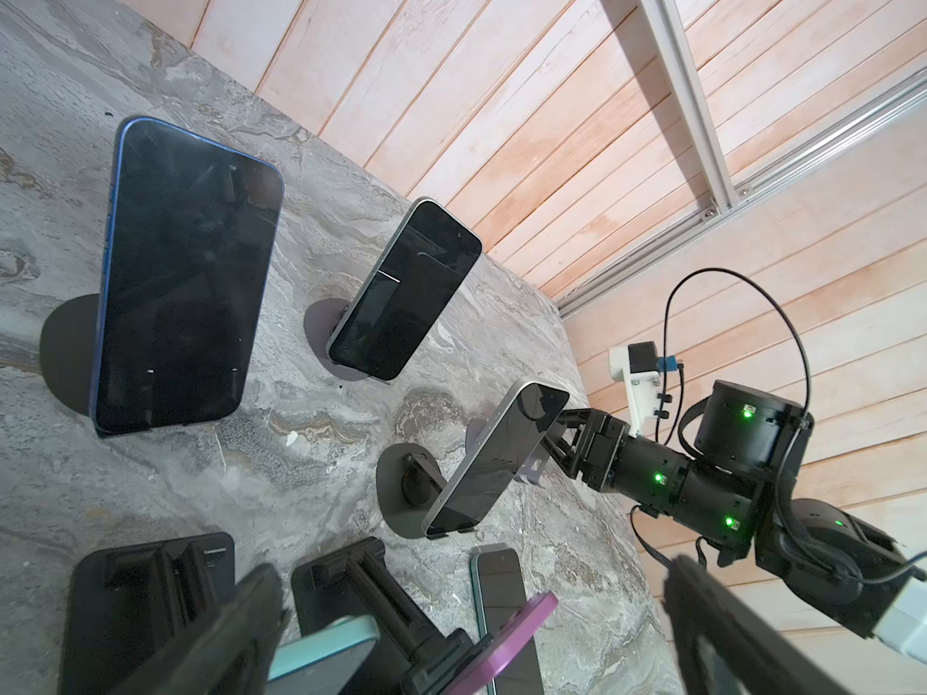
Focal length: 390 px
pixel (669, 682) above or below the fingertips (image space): Below.
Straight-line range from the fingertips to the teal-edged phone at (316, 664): 6.5 centimeters.
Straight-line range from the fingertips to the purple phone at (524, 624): 12.0 centimeters.
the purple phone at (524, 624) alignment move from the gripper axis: Right: 2.4 centimeters and down: 10.6 centimeters.
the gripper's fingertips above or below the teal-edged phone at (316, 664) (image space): Above.
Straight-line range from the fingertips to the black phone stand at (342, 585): 21.0 centimeters.
